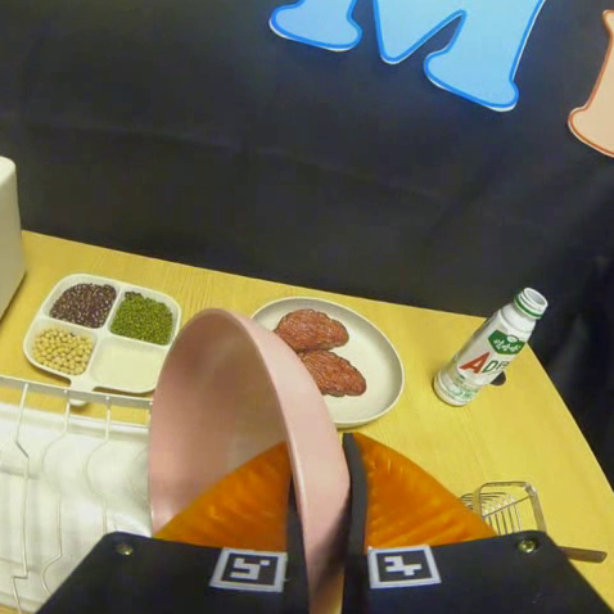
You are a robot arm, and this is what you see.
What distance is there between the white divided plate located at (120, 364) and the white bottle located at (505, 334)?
around 41.2 centimetres

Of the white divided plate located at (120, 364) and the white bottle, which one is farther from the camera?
the white bottle

